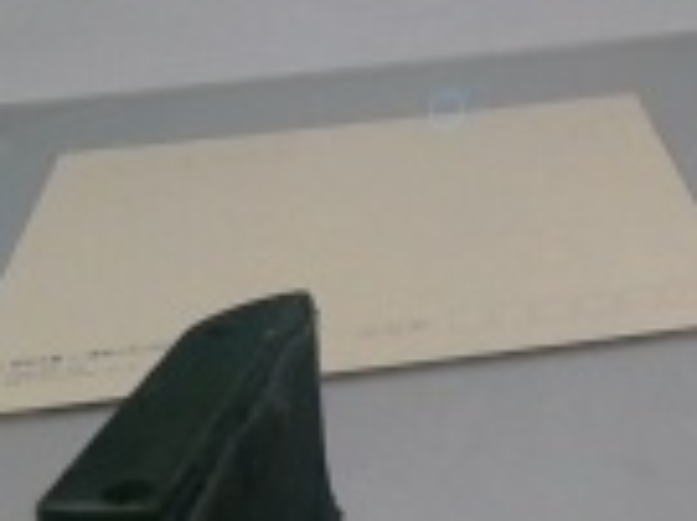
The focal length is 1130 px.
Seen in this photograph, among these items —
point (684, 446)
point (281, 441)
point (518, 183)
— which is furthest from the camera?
point (518, 183)

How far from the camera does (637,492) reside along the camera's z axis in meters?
0.21

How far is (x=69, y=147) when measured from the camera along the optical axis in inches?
14.97

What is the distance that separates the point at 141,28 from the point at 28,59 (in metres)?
0.05

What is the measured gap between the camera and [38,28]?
484mm

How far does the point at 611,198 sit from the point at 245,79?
15.8 centimetres

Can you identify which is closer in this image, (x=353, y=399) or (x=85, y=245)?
(x=353, y=399)

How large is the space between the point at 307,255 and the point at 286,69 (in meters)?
0.14

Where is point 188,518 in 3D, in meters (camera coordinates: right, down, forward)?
(-0.009, 0.016, 0.072)

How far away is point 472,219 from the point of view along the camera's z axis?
1.006 ft

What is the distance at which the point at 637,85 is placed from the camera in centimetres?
37.2

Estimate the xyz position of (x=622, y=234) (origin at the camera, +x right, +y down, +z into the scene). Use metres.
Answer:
(0.073, -0.007, 0.290)

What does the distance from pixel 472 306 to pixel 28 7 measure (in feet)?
1.03

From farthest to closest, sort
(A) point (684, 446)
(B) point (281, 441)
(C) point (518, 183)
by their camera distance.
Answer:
(C) point (518, 183) → (A) point (684, 446) → (B) point (281, 441)

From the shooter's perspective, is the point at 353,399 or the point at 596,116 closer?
the point at 353,399

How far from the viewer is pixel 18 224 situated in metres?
0.34

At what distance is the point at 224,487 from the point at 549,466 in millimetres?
152

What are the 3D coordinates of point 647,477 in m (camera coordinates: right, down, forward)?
(0.059, 0.043, 0.213)

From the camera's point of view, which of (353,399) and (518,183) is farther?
(518,183)

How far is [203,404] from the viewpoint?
8.3 centimetres

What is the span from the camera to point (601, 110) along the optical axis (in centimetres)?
35.9

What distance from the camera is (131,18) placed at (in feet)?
1.60

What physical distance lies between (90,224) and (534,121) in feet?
0.45
